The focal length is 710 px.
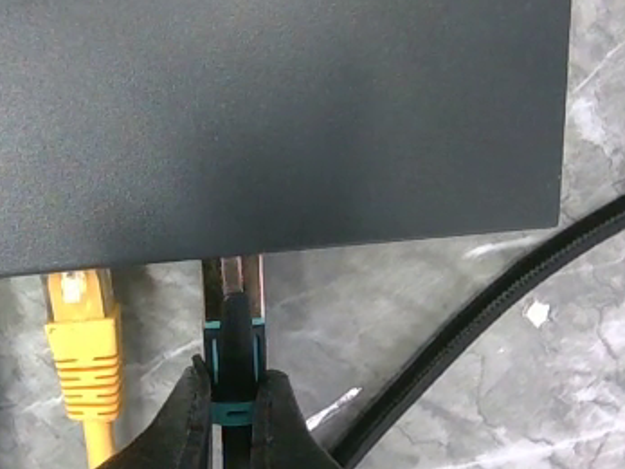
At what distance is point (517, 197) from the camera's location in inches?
4.94

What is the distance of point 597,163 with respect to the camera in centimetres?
15.6

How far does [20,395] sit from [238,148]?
79 millimetres

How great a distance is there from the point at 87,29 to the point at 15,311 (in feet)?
0.215

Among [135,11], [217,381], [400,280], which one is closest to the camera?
[135,11]

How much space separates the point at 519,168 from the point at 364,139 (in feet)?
0.089

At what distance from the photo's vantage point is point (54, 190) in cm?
11.5

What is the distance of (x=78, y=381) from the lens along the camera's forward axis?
0.135m

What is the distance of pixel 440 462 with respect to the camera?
0.558 ft

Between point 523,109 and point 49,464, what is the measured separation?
0.409ft

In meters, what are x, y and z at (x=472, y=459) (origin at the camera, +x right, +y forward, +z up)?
(0.039, 0.171, -0.054)

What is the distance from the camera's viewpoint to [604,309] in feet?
0.541

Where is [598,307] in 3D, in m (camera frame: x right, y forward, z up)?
(0.065, 0.165, -0.017)

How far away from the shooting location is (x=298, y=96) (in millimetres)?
116

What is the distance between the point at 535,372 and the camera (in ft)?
0.548

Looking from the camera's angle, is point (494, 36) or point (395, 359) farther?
point (395, 359)

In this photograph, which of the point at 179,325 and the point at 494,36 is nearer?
the point at 494,36

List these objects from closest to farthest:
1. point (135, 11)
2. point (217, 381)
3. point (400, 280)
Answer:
point (135, 11) < point (217, 381) < point (400, 280)

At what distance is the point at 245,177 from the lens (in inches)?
4.67

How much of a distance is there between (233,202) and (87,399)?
0.052m

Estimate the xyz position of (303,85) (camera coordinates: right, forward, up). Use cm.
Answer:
(-0.2, 11.6, 2.4)

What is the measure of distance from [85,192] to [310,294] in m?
0.057
